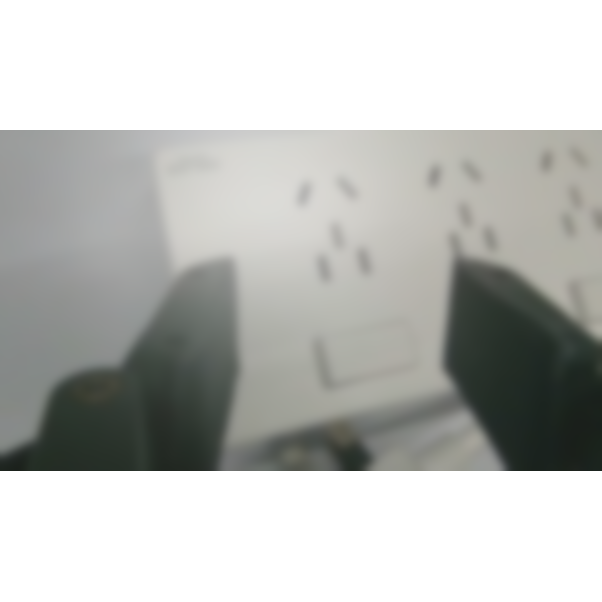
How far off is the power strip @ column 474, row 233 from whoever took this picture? 16.7 cm
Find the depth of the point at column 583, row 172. 18.1 cm
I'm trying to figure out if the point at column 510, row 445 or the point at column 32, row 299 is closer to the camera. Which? the point at column 510, row 445
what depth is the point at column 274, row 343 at 14.7 cm
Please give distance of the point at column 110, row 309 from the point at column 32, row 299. 2.3 cm
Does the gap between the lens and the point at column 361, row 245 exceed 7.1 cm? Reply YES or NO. YES
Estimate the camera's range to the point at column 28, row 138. 16.8 cm
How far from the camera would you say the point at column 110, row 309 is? 16.3 cm
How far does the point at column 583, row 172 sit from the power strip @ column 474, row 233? 5.1 cm
